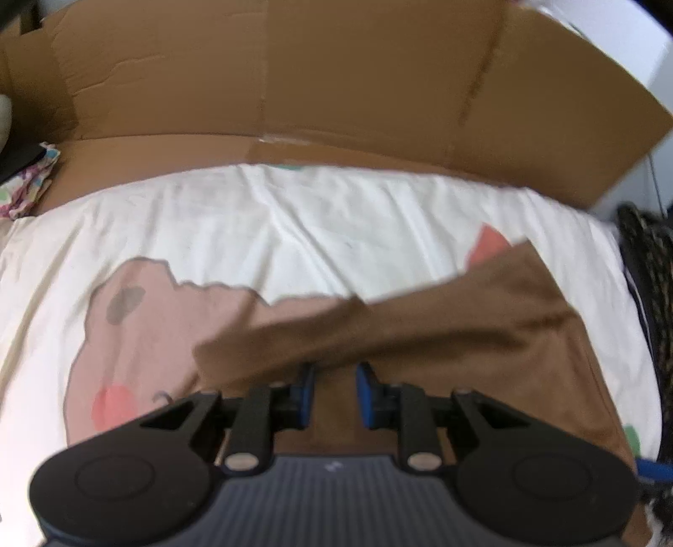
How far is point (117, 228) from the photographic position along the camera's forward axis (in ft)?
0.663

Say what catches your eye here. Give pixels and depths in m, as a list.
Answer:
- cream printed sheet [295, 227]: 0.223 m

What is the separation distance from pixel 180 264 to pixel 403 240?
0.165 m

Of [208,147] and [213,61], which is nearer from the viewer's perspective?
[213,61]

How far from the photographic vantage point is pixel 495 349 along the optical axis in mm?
180

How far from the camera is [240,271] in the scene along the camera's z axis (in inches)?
7.90

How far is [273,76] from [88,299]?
264mm

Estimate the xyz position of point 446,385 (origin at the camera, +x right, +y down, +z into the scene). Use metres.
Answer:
(0.067, 0.053, 0.172)

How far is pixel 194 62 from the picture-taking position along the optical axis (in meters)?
0.233

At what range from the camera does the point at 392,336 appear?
0.173m

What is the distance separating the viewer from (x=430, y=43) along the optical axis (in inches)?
7.63

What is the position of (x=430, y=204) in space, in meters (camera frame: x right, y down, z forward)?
(0.085, -0.082, 0.256)

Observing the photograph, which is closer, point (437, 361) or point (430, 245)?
point (437, 361)

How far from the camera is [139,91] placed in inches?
10.03

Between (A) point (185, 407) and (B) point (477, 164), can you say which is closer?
(A) point (185, 407)

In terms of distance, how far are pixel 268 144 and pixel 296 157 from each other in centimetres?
4.3

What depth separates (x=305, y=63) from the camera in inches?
9.21

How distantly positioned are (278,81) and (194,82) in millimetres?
98
